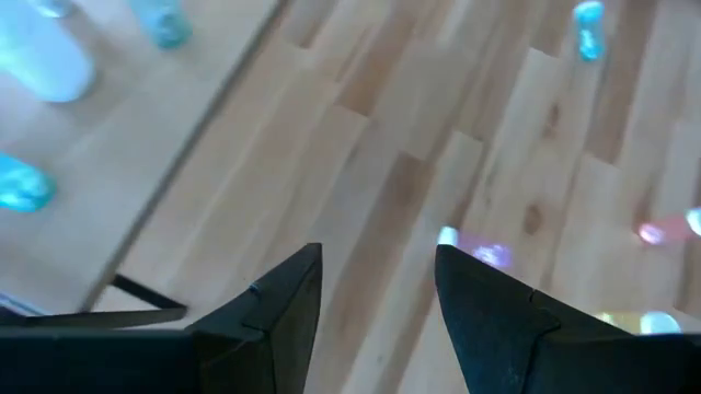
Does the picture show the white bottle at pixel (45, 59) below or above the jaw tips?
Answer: above
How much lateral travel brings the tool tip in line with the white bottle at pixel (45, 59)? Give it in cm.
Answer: left by 15.8 centimetres
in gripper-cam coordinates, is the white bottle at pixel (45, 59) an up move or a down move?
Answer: up
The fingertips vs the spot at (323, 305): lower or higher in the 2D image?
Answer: higher
